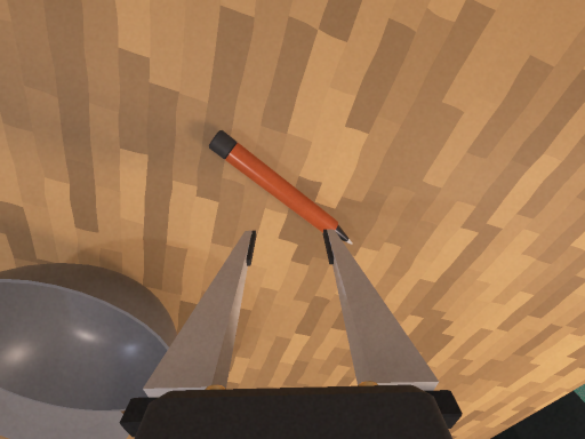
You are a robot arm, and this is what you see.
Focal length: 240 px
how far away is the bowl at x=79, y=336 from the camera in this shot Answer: around 24.8cm
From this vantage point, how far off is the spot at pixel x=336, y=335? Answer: around 27.3cm
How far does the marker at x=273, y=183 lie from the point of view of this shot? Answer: around 16.6cm
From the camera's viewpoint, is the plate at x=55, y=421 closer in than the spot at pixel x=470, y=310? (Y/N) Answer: N
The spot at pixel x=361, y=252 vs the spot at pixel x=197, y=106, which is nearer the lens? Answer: the spot at pixel x=197, y=106
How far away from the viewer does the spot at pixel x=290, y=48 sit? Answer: around 14.0cm
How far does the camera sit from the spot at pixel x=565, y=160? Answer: around 17.6cm
